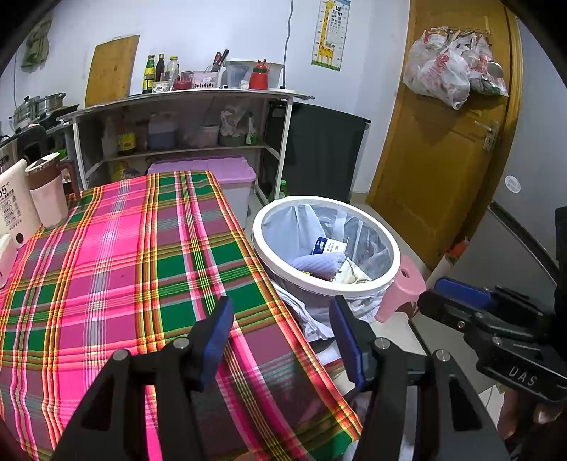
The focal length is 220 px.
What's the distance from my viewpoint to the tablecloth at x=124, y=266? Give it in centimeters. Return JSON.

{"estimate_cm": 23.1}

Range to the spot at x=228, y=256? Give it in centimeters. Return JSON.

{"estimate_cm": 27.6}

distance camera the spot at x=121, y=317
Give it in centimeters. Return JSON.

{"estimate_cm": 17.7}

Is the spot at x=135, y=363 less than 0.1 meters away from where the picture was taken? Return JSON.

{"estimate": true}

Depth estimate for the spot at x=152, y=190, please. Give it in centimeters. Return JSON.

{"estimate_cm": 39.1}

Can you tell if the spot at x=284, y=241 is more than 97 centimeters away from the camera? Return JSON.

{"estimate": false}

